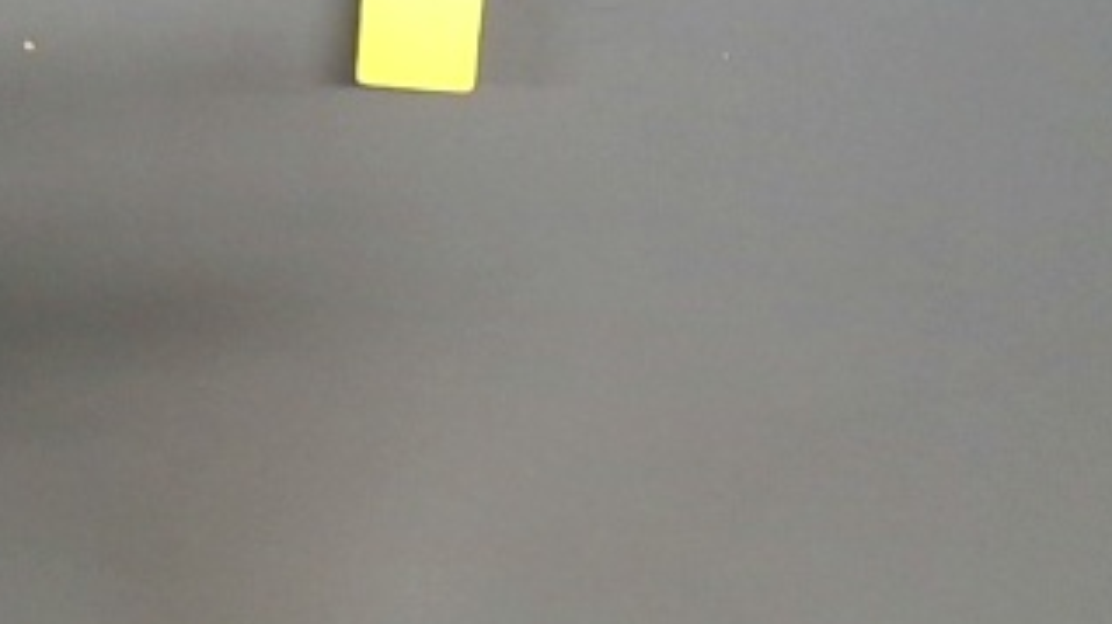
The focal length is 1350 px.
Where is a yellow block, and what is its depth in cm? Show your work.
Position in the image: (416, 1)
Endpoints: (362, 21), (480, 30)
Span in pixels = √((480 − 362)² + (30 − 21)²) = 118 px
Physical span ≈ 4.9 cm
Depth = focal length × physical span / span in pixels = 1350 × 4.9 / 118 = 56.1 cm
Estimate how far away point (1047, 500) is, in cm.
67.5
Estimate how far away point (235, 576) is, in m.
0.691
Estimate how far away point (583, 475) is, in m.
0.673
